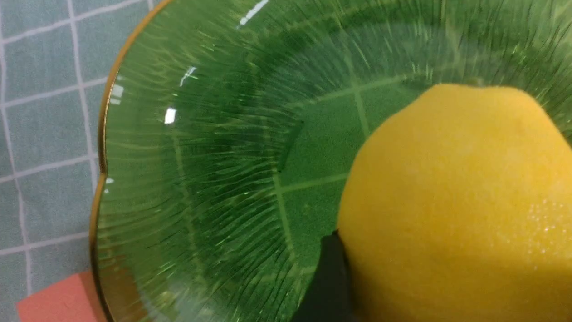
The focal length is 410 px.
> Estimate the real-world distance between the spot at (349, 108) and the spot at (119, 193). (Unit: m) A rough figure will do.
0.11 m.
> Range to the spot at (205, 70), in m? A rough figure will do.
0.19 m.
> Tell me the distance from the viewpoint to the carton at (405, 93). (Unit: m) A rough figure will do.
There isn't a carton in this view.
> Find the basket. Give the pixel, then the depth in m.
I can't tell, because I don't see any basket.
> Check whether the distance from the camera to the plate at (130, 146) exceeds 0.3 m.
No.
